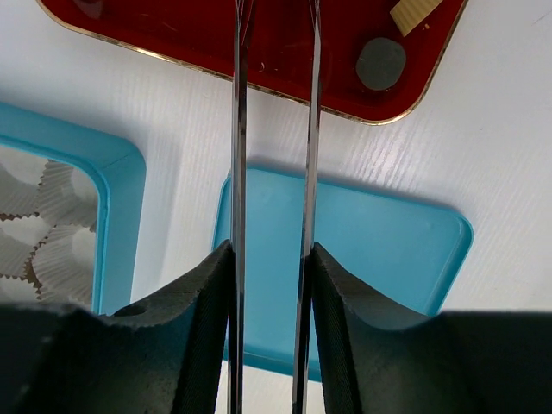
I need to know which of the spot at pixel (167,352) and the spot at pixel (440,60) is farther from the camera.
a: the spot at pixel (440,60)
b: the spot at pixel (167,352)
a
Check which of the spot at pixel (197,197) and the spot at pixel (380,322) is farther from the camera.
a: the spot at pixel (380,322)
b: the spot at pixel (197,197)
b
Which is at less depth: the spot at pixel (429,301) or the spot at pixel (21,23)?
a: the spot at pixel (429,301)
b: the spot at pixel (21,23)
b
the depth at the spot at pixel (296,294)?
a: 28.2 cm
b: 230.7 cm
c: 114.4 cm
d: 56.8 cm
a
